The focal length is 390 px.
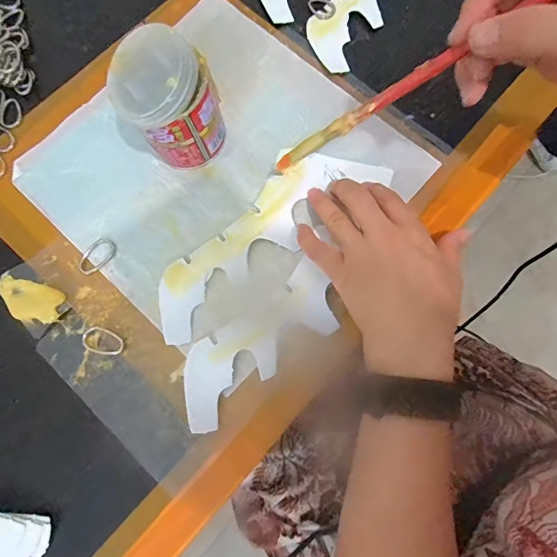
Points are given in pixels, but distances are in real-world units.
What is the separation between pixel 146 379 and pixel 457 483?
26.6 centimetres

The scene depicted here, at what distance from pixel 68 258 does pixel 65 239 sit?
1.8 cm

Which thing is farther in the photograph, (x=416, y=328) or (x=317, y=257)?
(x=317, y=257)

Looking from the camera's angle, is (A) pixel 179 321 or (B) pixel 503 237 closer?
(A) pixel 179 321

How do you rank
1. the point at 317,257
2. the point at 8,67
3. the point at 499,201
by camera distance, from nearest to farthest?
the point at 317,257, the point at 8,67, the point at 499,201

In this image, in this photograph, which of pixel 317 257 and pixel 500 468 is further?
pixel 500 468

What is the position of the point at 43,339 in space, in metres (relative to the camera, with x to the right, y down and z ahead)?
(-0.186, 0.048, 0.305)

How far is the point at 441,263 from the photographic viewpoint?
249mm

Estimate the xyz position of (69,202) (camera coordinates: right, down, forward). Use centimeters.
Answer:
(-17.8, -6.4, 32.9)

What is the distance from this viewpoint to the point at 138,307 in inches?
12.12

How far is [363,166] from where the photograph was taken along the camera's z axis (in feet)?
1.07

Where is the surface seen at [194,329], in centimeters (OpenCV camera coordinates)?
(-6.6, 4.0, 30.4)

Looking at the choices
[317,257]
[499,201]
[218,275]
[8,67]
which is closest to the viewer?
[317,257]

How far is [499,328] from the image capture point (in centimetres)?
114.6

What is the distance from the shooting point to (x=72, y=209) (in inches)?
12.95

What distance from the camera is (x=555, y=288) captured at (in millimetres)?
1078

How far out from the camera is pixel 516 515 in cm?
20.7

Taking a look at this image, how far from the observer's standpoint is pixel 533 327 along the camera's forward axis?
1.12 meters

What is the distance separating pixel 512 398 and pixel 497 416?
0.04 m

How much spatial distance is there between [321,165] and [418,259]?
13.0cm

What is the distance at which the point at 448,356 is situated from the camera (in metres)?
0.23

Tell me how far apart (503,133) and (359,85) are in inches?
5.13

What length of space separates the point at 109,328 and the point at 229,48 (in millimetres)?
272
